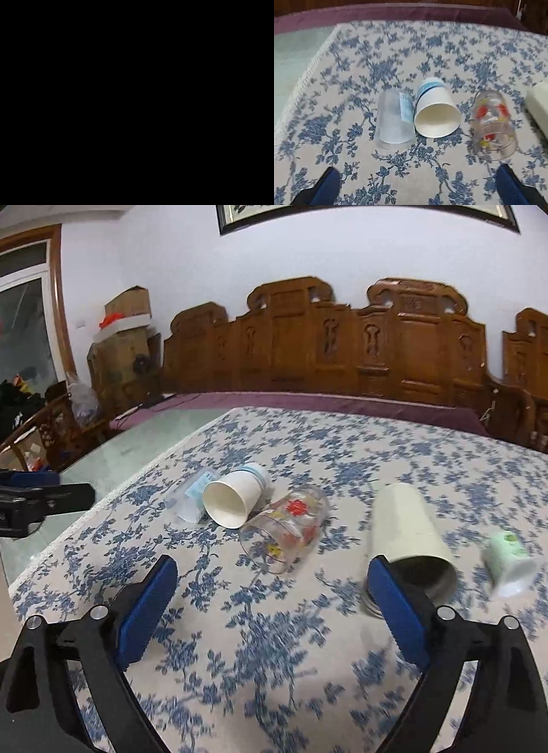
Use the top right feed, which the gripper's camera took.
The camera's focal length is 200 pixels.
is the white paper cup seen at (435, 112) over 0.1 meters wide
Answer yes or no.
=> no
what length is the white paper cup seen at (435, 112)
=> I make the white paper cup seen at (435, 112) about 9.0 centimeters.
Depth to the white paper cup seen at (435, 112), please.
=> The white paper cup seen at (435, 112) sits about 29.0 centimeters away.
